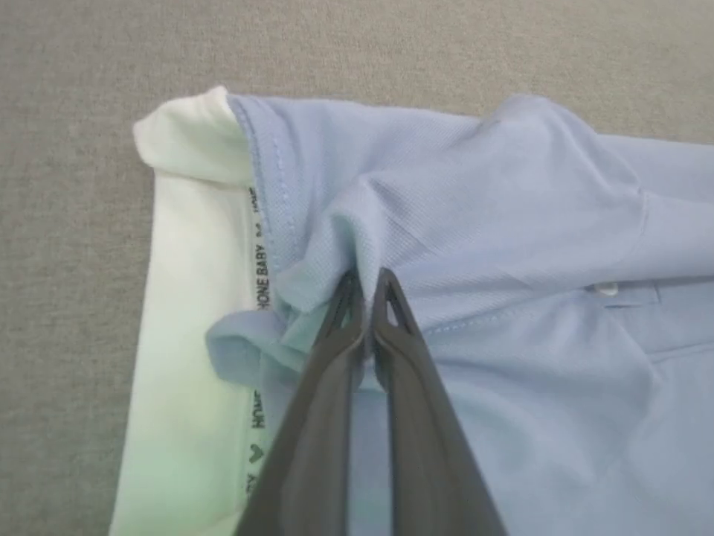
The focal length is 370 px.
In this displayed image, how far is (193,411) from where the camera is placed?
4.77 inches

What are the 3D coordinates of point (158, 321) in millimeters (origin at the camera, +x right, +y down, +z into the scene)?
(-69, 19, 126)

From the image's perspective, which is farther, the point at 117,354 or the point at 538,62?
the point at 538,62

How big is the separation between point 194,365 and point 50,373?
1.75 inches

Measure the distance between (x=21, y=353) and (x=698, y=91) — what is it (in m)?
0.42

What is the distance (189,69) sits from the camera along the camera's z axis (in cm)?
16.5

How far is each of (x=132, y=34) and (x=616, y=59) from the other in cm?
30.2

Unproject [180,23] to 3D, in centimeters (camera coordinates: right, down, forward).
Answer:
(-8.8, -12.2, 17.6)

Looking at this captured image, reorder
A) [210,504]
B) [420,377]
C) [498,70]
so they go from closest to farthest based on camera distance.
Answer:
[420,377]
[210,504]
[498,70]

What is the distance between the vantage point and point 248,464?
12.0 cm

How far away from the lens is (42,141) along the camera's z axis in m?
0.14

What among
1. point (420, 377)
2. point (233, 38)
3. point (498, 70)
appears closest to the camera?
point (420, 377)

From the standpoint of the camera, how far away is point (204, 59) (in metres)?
0.17

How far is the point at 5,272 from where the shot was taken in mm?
122

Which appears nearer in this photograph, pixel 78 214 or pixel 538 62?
pixel 78 214

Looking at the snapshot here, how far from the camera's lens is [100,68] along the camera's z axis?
156 mm

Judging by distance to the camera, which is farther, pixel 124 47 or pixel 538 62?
pixel 538 62

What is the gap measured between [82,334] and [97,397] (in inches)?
0.85

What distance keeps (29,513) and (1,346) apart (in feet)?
0.17

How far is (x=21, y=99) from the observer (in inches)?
5.65

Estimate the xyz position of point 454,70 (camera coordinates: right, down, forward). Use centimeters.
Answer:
(5.5, -11.1, 20.1)

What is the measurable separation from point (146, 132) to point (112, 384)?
9.1 centimetres

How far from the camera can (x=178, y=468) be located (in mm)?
116
